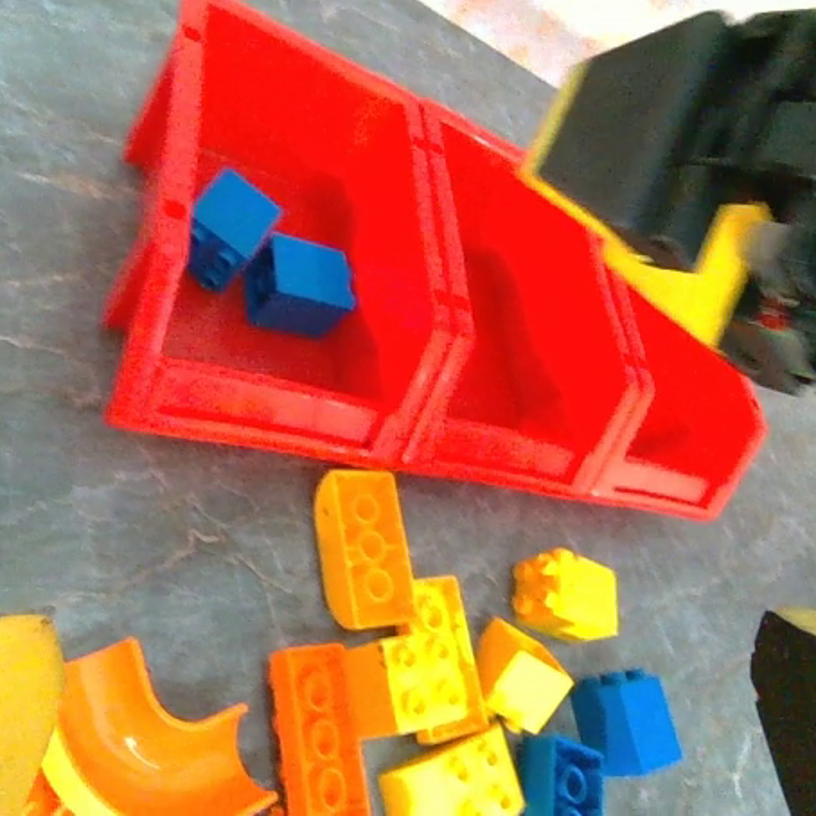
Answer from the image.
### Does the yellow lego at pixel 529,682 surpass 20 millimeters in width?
Yep

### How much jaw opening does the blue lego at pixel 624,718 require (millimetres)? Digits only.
43

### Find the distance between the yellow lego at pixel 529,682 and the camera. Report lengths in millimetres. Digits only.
303

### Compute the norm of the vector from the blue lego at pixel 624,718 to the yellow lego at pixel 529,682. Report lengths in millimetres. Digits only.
57

